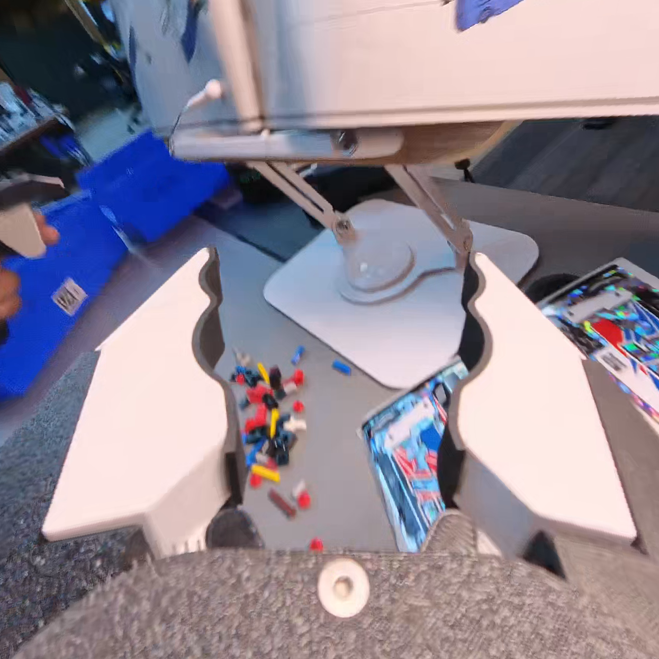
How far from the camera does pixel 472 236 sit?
0.327m

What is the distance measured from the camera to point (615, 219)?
305 mm

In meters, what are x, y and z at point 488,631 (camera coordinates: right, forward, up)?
(0.017, 0.049, -0.032)

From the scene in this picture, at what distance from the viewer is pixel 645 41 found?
0.378 feet

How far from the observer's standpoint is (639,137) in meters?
1.360

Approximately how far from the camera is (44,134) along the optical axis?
2559 millimetres

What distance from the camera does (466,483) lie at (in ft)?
0.244

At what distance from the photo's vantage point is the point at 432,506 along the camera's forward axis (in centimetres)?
22.7

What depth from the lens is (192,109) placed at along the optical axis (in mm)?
280

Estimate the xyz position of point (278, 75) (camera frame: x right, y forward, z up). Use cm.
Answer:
(-2.5, 20.1, 12.8)

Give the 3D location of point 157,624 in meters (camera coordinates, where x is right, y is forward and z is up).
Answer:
(-0.018, 0.051, -0.031)

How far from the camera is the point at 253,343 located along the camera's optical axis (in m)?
0.394
